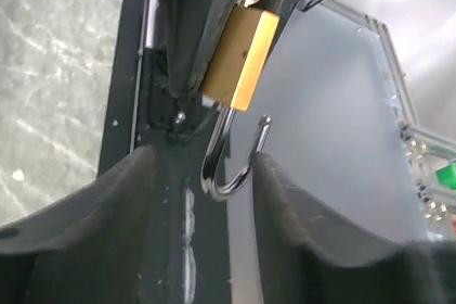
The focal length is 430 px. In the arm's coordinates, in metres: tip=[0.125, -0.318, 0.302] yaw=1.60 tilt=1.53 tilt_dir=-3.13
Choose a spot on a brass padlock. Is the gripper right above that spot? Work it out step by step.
Brass padlock: at (236, 65)
Where the gripper would land: (202, 159)
Offset right in the picture ≈ -0.008 m, after correcting for the viewing angle (in raw pixels, the point is right of the landing spot)
Offset up in the picture ≈ 0.012 m
Picture right, in the arm's axes = (cos(yaw), sin(yaw)) = (cos(1.60), sin(1.60)) = (-0.029, 1.000)
Picture up, in the arm's axes = (-sin(yaw), cos(yaw)) = (-1.000, -0.029)
Move = offset right × picture right + offset up × picture up = -0.008 × (-0.029, 1.000) + 0.012 × (-1.000, -0.029) = (-0.012, -0.008) m
Target = tip + move = (0.125, -0.318) + (-0.012, -0.008) = (0.113, -0.326) m
Distance to move = √((-0.012)² + (-0.008)²) = 0.014 m
Lined up (within 0.02 m)? 0.014 < 0.02, so yes
